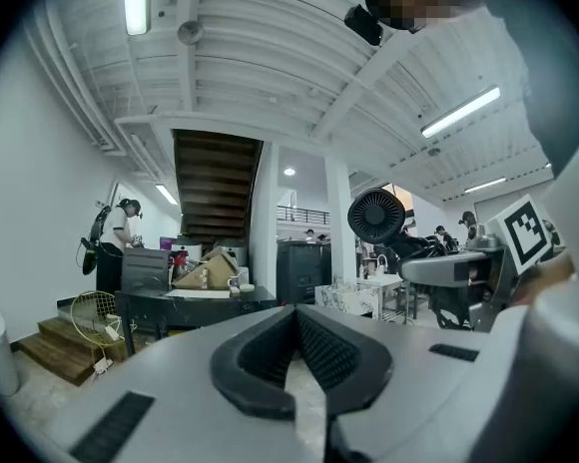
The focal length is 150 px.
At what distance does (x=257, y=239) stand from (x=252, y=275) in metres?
0.76

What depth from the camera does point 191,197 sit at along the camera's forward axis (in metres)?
2.41

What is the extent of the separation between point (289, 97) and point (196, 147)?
1.53m

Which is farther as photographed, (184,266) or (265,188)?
(265,188)

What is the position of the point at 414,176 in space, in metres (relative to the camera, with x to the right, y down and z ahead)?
(2.881, -1.258, 2.724)

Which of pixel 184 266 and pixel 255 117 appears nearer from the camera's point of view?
pixel 184 266

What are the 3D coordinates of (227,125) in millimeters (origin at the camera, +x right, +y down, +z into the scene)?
(-766, -1288, 1518)

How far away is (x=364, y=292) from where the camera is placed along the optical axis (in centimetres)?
118.1

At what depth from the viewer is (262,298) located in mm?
910

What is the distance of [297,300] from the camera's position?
5.456 feet

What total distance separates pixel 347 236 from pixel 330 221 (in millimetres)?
334

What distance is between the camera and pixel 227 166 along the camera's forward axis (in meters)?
2.22

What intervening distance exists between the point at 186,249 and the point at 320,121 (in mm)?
2558

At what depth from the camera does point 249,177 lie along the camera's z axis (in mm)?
2387

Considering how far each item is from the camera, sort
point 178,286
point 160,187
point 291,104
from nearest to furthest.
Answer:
point 178,286, point 291,104, point 160,187

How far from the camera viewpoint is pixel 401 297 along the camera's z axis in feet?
7.01

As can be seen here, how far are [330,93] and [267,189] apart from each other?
1392 millimetres

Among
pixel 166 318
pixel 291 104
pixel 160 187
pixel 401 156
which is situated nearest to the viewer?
pixel 166 318

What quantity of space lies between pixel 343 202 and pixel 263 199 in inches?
43.64

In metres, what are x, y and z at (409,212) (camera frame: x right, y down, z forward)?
(4.990, -0.776, 5.212)

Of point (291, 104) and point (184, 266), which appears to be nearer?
point (184, 266)

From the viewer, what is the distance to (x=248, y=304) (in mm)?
823

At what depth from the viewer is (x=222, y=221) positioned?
2987 millimetres
